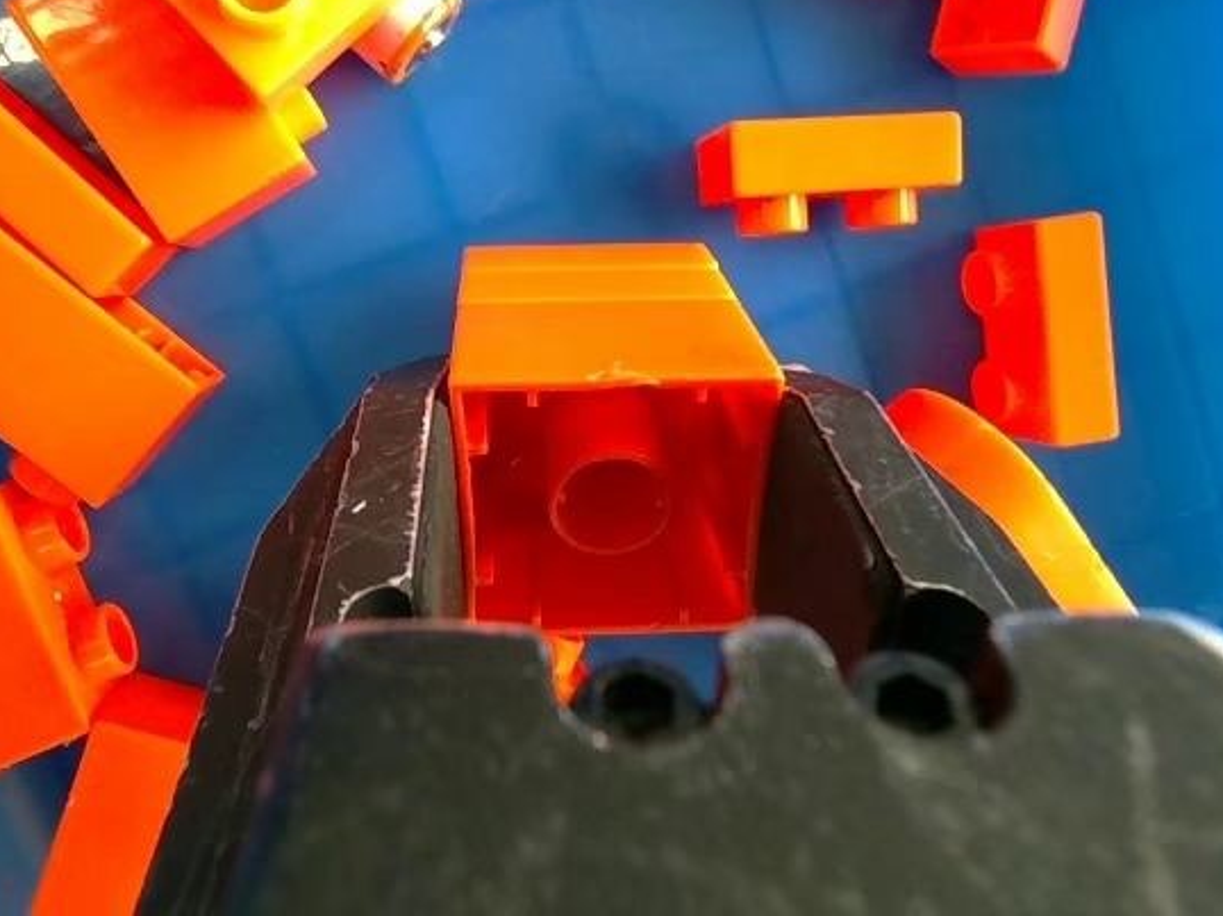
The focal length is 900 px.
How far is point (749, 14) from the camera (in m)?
0.13
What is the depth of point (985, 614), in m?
0.06
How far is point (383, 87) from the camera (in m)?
0.12
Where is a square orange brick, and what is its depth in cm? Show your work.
Pixel: (610, 403)
Endpoints: (454, 443), (770, 435)
Apparent size = sqrt((770 - 454)**2 + (443 - 435)**2) = 316 px
Real size ~ 3.2 cm
Depth = focal length * real size / apparent size = 900 * 3.2 / 316 = 9.1 cm
